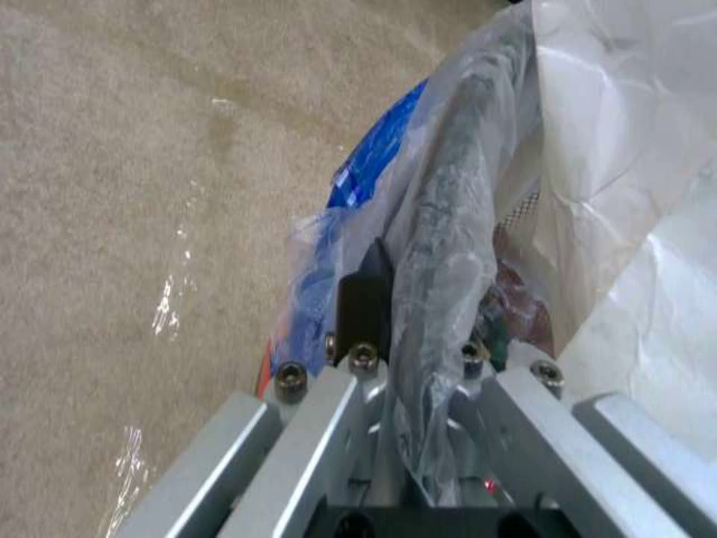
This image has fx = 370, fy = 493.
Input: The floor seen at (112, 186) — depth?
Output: Close to 0.514 m.
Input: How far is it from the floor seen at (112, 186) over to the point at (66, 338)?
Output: Around 0.169 m, point to point.
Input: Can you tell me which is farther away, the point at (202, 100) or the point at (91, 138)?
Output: I'd go with the point at (202, 100).
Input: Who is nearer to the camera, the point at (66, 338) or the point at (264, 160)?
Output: The point at (66, 338), it seems.
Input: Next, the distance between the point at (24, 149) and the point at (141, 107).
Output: I'd say 0.155 m.
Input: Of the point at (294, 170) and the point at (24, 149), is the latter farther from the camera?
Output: no
